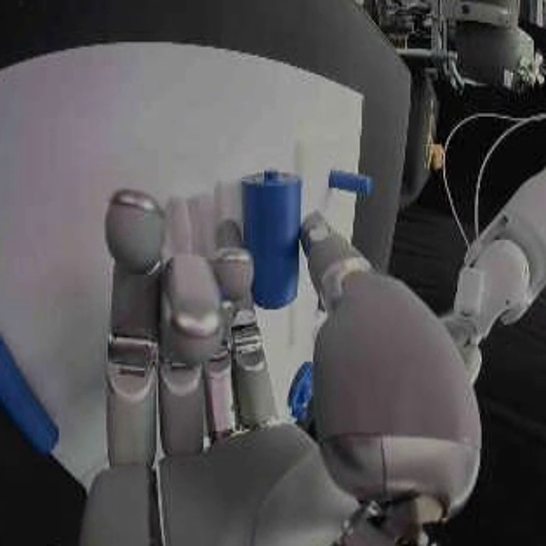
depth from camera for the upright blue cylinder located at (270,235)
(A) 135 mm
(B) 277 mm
A

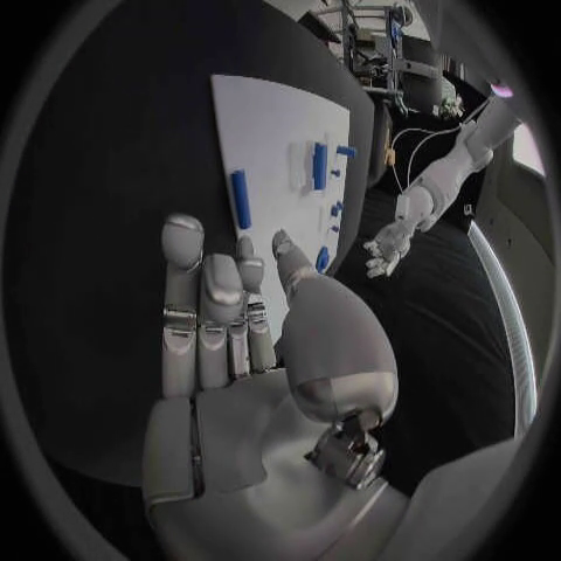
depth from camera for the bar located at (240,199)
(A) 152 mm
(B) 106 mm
A

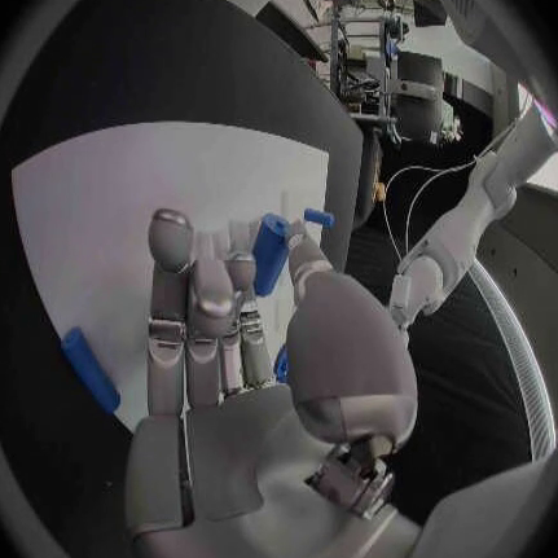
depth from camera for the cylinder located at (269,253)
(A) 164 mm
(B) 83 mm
A

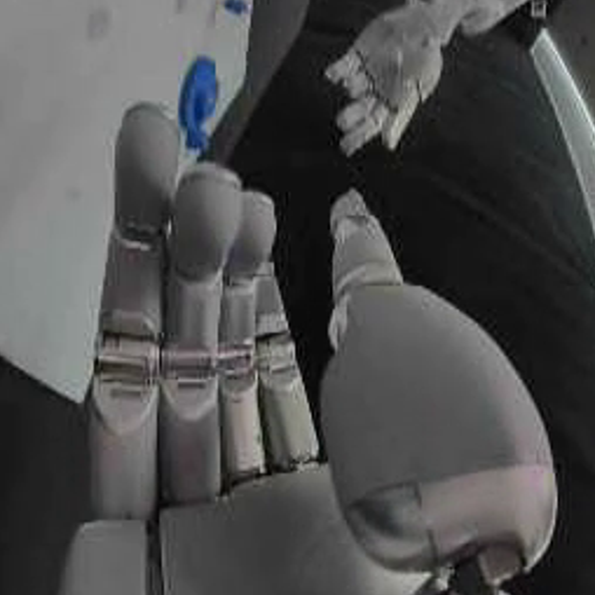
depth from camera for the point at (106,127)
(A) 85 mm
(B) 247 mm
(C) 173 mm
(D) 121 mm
C

